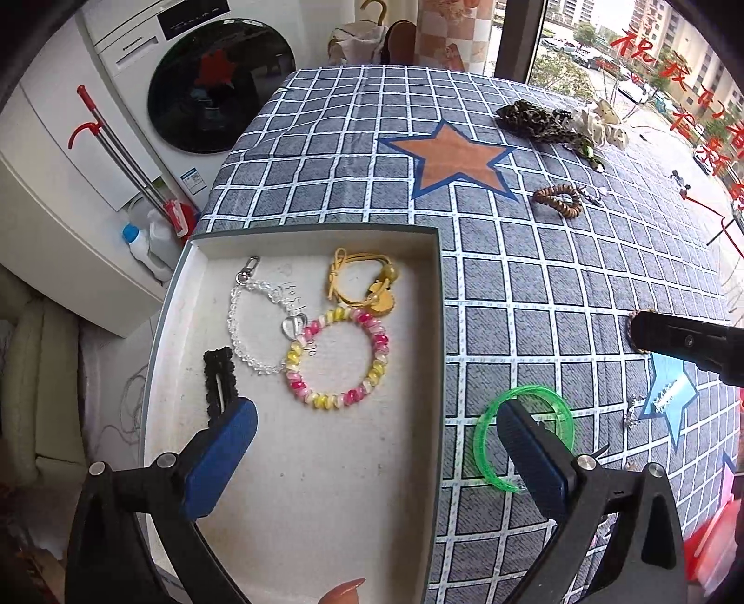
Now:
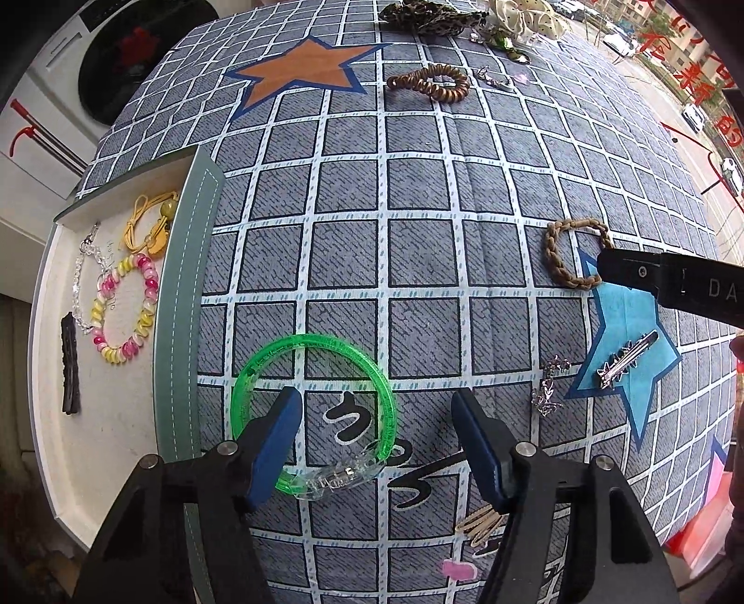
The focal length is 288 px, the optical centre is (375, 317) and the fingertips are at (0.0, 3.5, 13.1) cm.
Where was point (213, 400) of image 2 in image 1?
[448, 437]
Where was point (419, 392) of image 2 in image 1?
[575, 418]
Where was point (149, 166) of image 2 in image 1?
[364, 227]
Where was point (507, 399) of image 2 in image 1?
[613, 420]
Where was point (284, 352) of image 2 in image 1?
[510, 398]
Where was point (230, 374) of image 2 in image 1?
[463, 416]
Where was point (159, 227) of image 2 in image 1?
[382, 287]
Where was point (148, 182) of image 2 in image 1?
[351, 239]
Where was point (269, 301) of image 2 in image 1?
[492, 362]
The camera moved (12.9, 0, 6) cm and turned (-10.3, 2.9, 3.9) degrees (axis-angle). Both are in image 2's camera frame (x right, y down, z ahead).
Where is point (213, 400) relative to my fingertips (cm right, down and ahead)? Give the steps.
Match in image 1: (448, 437)
Lens distortion: too large to triangulate
Depth by eye ≈ 13.0 cm
Right of the camera ≈ -8.6 cm
Down from the camera ≈ 4.4 cm
Offset = (right, down, depth) - fingertips = (-8.6, 4.4, 13.0) - (0.0, 3.5, 13.1) = (-8.6, 0.9, -0.1) cm
Between the fingers? no
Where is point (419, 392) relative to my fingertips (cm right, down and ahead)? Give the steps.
Match in image 1: (575, 418)
Lens distortion: too large to triangulate
Depth by eye ≈ 13.0 cm
Right of the camera ≈ 2.1 cm
Down from the camera ≈ 3.5 cm
Offset = (right, down, depth) - fingertips = (2.1, 3.5, 13.0) - (0.0, 3.5, 13.1) = (2.1, 0.0, -0.1) cm
Between the fingers? maybe
